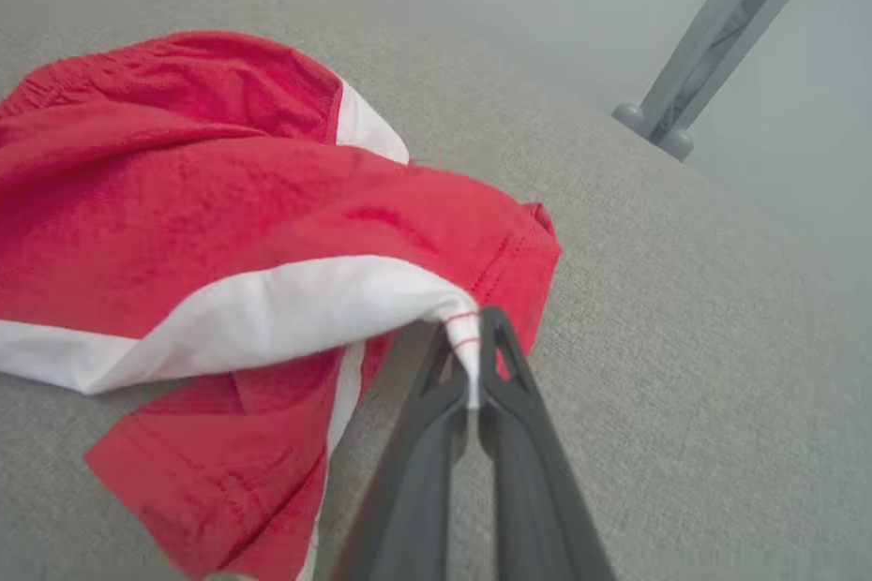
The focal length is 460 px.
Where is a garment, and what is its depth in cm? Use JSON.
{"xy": [179, 223], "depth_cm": 15.5}
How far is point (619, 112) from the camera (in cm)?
62.2
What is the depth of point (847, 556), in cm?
19.7
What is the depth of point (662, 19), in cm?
52.9
